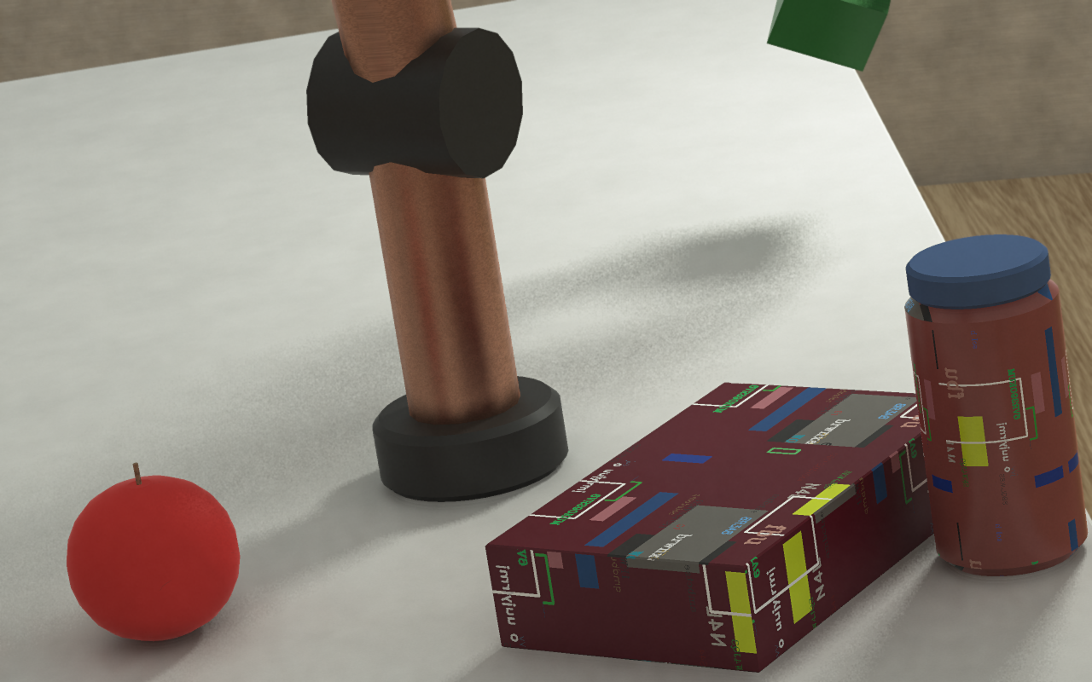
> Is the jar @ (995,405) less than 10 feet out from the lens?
Yep.
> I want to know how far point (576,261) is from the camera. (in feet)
8.2 feet.
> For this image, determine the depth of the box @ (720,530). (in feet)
6.2 feet.
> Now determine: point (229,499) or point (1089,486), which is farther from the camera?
Point (1089,486).
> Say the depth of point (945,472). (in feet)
6.3 feet.
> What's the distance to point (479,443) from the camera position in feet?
7.0 feet.
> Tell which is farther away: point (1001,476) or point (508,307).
Point (508,307).
